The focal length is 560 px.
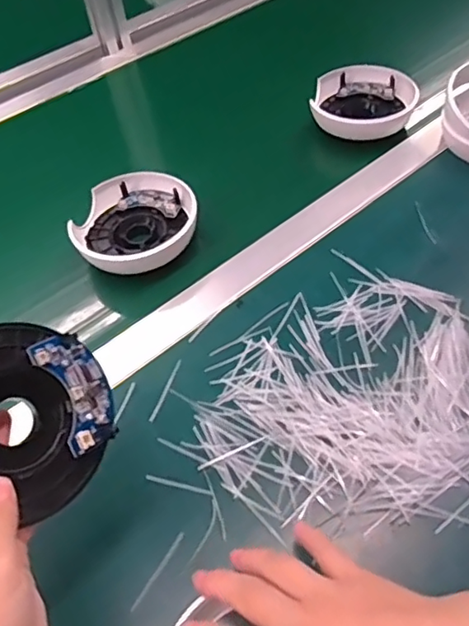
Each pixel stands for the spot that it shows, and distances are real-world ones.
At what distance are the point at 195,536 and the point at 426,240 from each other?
0.32 m

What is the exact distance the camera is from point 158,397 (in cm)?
43.7

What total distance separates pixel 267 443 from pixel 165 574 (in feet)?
0.34

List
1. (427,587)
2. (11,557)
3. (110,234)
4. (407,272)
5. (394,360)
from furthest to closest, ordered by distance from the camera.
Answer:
(110,234) > (407,272) > (394,360) > (427,587) > (11,557)

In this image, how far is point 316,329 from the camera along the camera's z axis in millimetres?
460

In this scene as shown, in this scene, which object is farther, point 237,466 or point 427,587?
point 237,466

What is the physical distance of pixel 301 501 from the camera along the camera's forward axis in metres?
0.38

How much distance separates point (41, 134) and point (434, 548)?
0.89m

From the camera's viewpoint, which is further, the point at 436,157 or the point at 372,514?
the point at 436,157

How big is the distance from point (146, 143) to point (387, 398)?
0.71 metres

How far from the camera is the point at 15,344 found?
1.046ft

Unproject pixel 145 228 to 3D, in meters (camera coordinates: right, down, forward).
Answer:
(-0.088, -0.084, 0.550)

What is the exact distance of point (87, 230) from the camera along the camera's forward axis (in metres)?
0.55

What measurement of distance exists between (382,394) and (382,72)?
39.7 centimetres

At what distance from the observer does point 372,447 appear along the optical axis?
0.39 metres

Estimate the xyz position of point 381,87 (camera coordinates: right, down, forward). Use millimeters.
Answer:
(170, -261, 627)

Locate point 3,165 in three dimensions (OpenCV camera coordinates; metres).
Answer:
(-0.410, -0.263, 0.985)

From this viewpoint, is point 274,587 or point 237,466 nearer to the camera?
point 274,587

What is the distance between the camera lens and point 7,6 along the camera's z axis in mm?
2228

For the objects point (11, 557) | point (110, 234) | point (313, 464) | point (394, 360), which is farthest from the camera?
point (110, 234)

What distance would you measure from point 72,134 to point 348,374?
74.1 cm

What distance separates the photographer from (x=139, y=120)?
0.93 metres

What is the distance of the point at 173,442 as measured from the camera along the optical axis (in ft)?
1.36
